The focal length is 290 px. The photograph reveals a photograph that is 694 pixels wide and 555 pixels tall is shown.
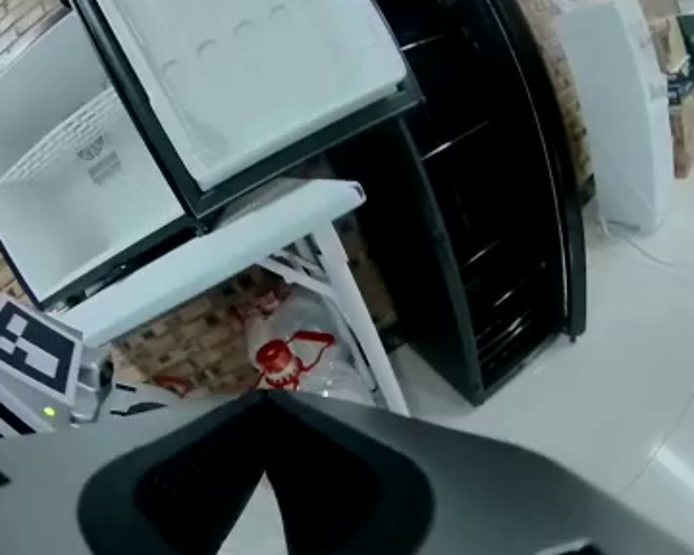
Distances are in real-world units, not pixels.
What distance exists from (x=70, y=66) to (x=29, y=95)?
0.362ft

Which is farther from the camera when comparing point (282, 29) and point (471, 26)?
point (471, 26)

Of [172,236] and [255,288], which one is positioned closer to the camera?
[172,236]

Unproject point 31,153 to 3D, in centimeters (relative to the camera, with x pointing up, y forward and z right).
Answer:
(22.0, 29.6, -55.6)

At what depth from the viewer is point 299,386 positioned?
0.501 meters

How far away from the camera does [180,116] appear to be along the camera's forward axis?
314mm

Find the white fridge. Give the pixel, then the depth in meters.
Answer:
(68, 184), 0.456 meters

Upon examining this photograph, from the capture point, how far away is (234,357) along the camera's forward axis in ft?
3.020

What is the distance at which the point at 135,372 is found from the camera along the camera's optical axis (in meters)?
0.830

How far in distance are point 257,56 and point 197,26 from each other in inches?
3.92

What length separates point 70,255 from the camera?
0.463m

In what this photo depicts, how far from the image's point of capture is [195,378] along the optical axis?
35.74 inches

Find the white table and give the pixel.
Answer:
[230,241]

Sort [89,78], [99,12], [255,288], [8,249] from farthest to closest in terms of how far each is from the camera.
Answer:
[255,288]
[89,78]
[8,249]
[99,12]

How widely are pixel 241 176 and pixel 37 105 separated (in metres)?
0.556

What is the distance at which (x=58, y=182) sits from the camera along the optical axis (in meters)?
0.444

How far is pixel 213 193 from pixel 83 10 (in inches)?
14.14

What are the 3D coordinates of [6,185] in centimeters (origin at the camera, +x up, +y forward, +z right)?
(17.1, 30.8, -66.5)

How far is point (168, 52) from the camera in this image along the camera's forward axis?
27.8 cm
